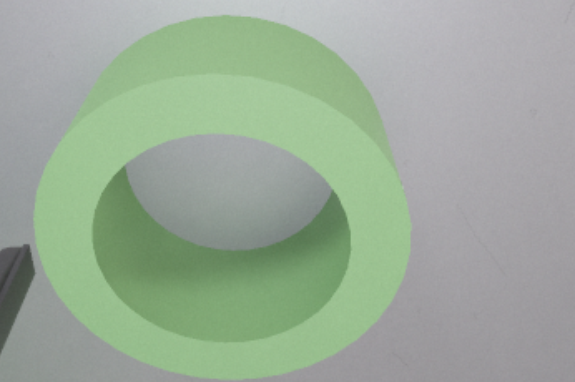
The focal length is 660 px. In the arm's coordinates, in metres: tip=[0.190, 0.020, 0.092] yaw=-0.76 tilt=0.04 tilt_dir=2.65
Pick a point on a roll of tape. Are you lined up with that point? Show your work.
Roll of tape: pixel (203, 286)
Going straight down, the gripper lands at: (300, 128)
Gap right in the image ≈ -0.030 m
Gap up in the image ≈ -0.077 m
Image right, in the arm's axes = (cos(yaw), sin(yaw)) = (cos(-0.76), sin(-0.76)) = (0.725, -0.689)
Image up, in the arm's axes = (-sin(yaw), cos(yaw)) = (0.689, 0.725)
Move = gap right × image right + gap up × image up = -0.030 × (0.725, -0.689) + (-0.077) × (0.689, 0.725) = (-0.075, -0.035) m
Target = tip + move = (0.190, 0.020) + (-0.075, -0.035) = (0.115, -0.015) m
Distance to move = √((-0.075)² + (-0.035)²) = 0.083 m
Lined up (within 0.02 m)? 0.083 ≥ 0.02, so no
